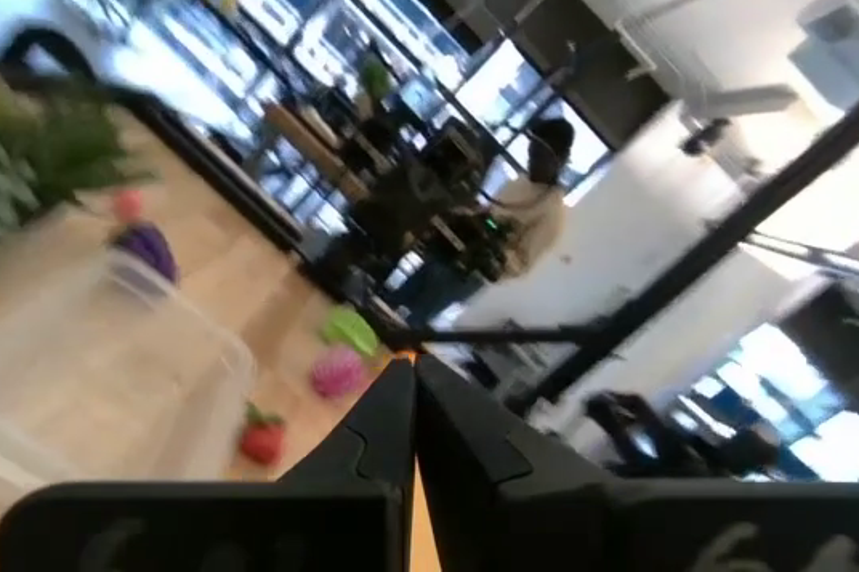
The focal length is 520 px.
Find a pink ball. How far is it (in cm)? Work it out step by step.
Location: (337, 372)
Endpoints: (313, 383), (360, 360)
Apparent size = sqrt((360 - 313)^2 + (383 - 360)^2) = 52 px
Real size ≈ 5.2 cm
Depth = focal length * real size / apparent size = 520 * 5.2 / 52 = 52.0 cm
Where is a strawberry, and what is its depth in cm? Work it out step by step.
Location: (263, 435)
Endpoints: (257, 462), (268, 415)
Apparent size = sqrt((268 - 257)^2 + (462 - 415)^2) = 48 px
Real size ≈ 3.3 cm
Depth = focal length * real size / apparent size = 520 * 3.3 / 48 = 35.8 cm
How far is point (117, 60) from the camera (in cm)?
360.2
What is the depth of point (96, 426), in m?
0.287
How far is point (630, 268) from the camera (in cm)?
476.9
